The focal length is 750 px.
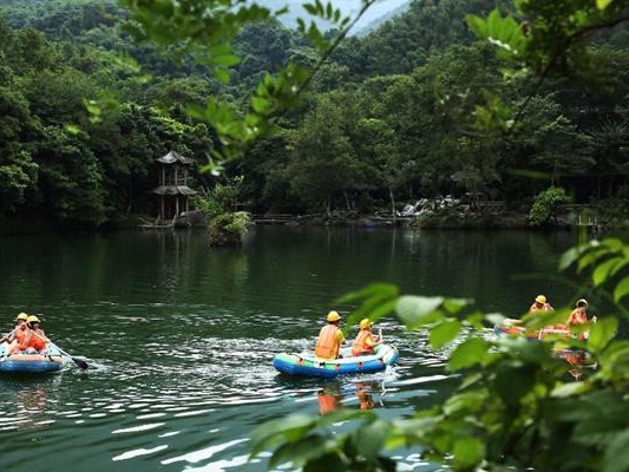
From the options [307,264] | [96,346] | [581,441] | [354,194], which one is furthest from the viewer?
[354,194]

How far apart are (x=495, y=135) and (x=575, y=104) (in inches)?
2244

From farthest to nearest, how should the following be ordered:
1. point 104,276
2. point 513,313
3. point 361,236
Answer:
point 361,236
point 104,276
point 513,313

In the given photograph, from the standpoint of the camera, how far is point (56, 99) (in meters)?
51.6

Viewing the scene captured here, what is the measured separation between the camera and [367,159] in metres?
62.3

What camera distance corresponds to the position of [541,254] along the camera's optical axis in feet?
117

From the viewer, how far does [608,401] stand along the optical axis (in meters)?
1.60

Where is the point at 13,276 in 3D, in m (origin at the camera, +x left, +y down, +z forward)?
(10.82, 1.46, 26.93)

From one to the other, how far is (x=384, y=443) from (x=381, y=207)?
216ft

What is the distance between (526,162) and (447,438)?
54.2m

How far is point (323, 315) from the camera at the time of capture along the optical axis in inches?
811

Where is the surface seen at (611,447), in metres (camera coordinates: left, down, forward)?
(-0.56, 0.40, 1.40)

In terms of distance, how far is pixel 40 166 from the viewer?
4852 centimetres

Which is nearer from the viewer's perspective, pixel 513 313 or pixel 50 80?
pixel 513 313

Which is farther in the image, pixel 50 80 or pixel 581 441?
pixel 50 80

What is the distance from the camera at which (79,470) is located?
8689mm

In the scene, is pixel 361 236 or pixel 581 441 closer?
pixel 581 441

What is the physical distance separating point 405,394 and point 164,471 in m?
5.01

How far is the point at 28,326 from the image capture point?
46.0 feet

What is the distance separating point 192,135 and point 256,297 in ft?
137

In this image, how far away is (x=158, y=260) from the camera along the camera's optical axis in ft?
113

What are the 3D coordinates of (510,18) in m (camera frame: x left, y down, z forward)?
(-0.67, -0.75, 2.58)

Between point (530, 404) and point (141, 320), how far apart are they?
18.4 m
